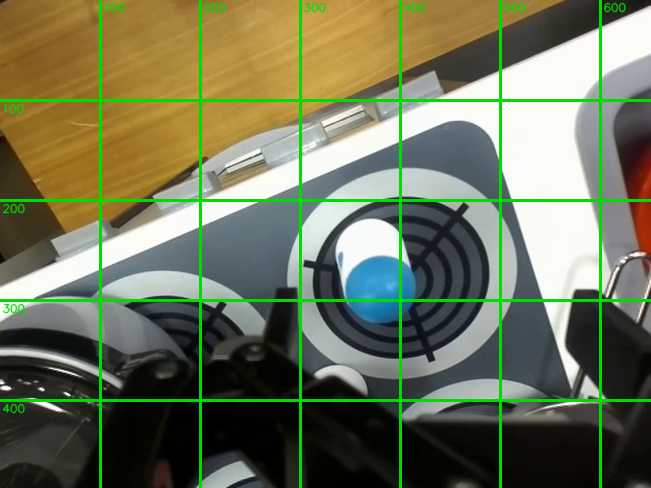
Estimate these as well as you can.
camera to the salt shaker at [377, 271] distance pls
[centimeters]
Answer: Around 19.6 cm.
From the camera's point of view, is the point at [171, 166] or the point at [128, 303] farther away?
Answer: The point at [171, 166].
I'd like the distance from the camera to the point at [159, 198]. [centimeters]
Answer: Around 30.0 cm.
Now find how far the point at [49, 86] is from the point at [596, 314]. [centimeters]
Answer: Around 79.3 cm.
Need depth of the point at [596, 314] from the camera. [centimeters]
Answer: Around 14.0 cm.
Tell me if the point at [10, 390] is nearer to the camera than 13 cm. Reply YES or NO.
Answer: NO.
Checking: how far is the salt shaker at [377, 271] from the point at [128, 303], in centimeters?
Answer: Around 14.2 cm.
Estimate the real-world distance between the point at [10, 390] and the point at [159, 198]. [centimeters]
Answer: Around 13.0 cm.
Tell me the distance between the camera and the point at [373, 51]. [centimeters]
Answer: Around 69.6 cm.
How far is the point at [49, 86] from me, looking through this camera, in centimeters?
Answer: Around 72.8 cm.
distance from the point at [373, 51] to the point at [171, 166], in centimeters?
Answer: Around 34.2 cm.
